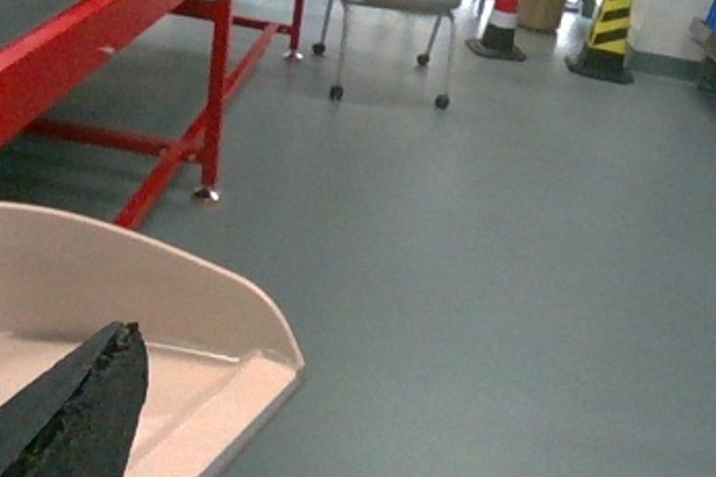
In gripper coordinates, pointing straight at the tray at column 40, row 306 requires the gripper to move down.
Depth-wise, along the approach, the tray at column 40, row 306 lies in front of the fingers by 18.0 cm.
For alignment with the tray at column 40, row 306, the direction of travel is left.
